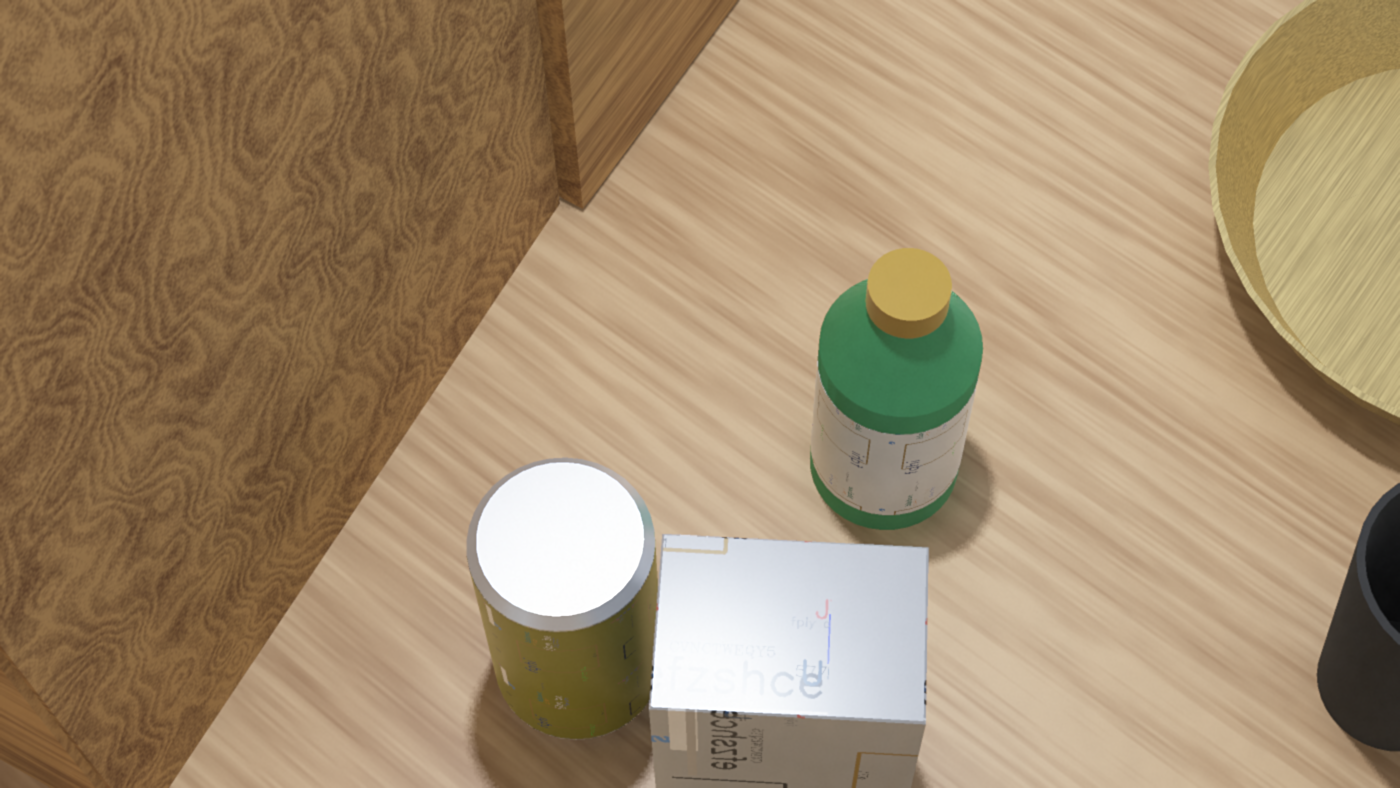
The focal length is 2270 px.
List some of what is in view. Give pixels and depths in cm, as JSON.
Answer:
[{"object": "box", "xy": [788, 664], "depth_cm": 72.1}, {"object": "can", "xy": [567, 595], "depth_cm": 77.9}]

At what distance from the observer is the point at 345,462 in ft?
2.941

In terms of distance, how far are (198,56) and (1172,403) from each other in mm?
463

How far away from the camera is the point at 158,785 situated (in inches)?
34.04

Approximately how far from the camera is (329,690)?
89.3cm

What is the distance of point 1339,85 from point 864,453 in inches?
12.33

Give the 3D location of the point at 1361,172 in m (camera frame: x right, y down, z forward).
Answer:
(0.290, -0.097, 0.996)

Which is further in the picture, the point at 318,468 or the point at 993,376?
the point at 993,376

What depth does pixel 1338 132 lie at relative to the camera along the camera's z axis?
1.006 m

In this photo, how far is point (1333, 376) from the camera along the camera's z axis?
903 mm

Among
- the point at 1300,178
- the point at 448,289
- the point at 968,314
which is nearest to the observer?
the point at 968,314

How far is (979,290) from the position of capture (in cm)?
97.5

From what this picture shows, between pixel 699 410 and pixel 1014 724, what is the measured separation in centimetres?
18.5

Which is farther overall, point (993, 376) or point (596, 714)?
point (993, 376)

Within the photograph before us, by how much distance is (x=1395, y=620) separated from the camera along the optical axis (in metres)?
0.898

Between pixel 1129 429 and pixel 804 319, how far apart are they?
5.67 inches

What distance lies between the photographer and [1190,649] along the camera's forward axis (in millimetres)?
898

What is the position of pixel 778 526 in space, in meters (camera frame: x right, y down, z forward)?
(0.032, 0.054, 0.924)
